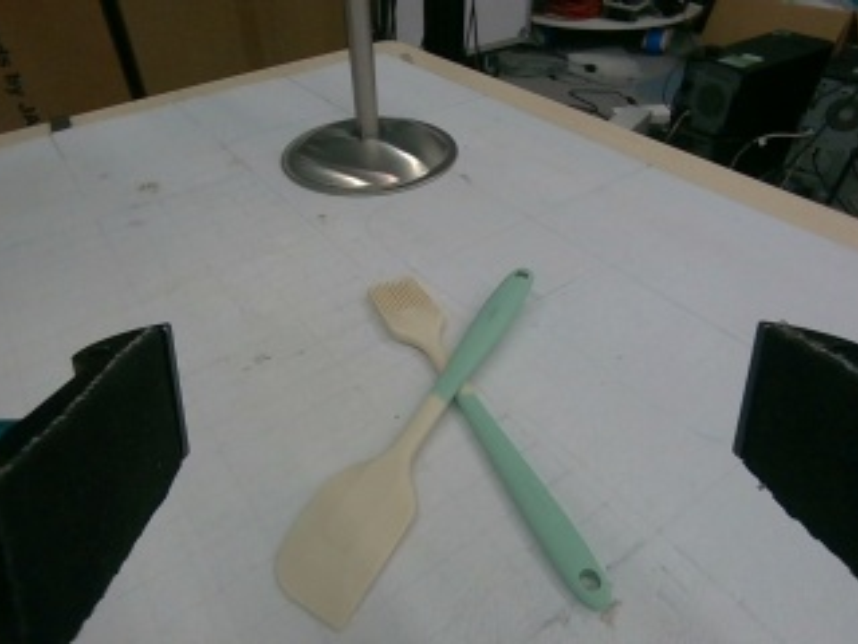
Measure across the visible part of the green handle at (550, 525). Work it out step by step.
Physical span ≈ 10.8 cm
Opposite edges: (461, 392), (605, 608)
Apparent span = √((605 − 461)² + (608 − 392)²) = 260 px
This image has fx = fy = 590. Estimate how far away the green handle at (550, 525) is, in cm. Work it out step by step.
Depth = focal length × physical span / apparent span = 590 × 10.8 / 260 = 24.5 cm
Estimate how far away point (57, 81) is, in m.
1.75
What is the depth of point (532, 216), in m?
0.41
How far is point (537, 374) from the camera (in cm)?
29.3
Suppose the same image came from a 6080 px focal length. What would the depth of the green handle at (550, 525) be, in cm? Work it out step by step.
Depth = focal length × physical span / apparent span = 6080 × 10.8 / 260 = 252.6 cm
